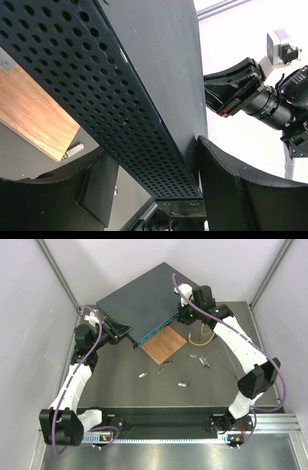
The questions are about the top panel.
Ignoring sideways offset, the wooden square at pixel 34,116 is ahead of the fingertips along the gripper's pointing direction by 13.3 centimetres.
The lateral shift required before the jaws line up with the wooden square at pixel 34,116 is 22.5 centimetres to the left.
